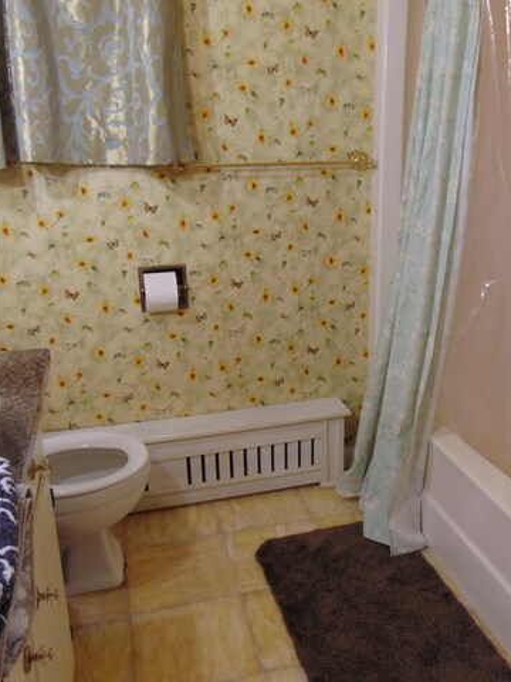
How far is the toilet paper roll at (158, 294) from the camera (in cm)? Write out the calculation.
Endpoints: (160, 271), (160, 312)
Physical size ≈ 14.3 cm
Size in pixels = 312 - 271 = 41 px
Focal length ≈ 640 px
Depth = focal length × physical size / size in pixels = 640 × 14.3 / 41 = 223.2 cm
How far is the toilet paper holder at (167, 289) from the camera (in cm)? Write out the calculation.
Endpoints: (139, 289), (188, 289)
Physical size ≈ 17.9 cm
Size in pixels = 188 - 139 = 49 px
Depth = focal length × physical size / size in pixels = 640 × 17.9 / 49 = 233.8 cm
